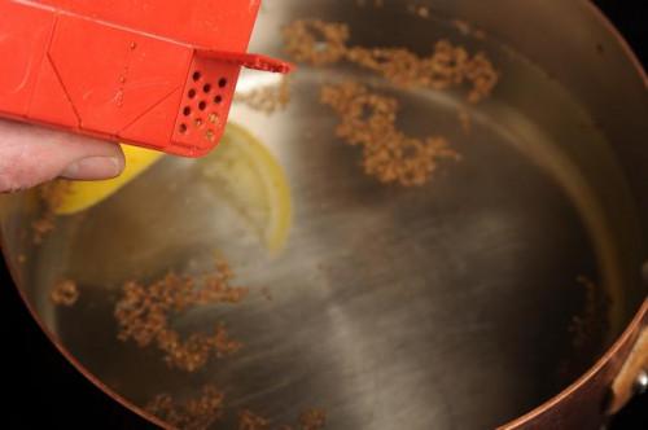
What is the depth value of the lemon slice @ (252, 184)?
A) 26.0 inches
B) 17.2 inches
Answer: B)
